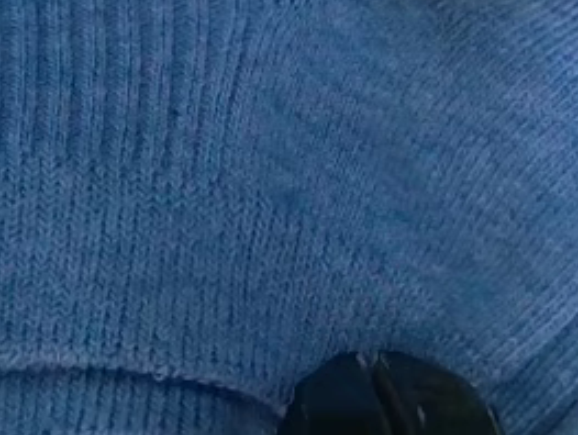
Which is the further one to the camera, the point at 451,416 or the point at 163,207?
the point at 163,207

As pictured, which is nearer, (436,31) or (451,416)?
(451,416)

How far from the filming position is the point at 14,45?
0.334 feet

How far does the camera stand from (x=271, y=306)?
0.094 m

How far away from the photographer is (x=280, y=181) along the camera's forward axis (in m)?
0.099

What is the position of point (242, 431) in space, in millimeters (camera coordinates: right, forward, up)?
(-5, 90, -22)

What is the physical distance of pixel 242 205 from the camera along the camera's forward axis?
0.098 metres

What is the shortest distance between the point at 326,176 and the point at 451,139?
1.5 cm

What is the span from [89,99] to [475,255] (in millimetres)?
47

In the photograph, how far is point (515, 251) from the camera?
93 mm

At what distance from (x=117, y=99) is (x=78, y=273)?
0.070ft

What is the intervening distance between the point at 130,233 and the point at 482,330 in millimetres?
39

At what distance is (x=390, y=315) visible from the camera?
0.094 meters

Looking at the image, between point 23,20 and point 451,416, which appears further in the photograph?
point 23,20

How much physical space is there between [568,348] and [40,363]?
2.16 inches

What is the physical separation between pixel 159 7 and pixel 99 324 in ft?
0.130

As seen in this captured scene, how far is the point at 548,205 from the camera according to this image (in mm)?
94

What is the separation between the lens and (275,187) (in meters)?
0.099

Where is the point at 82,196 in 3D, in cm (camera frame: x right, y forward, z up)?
(-2.3, 9.6, 0.2)

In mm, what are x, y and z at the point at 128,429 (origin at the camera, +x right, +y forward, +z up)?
(-16, 87, -22)

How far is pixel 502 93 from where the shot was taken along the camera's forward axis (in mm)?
99
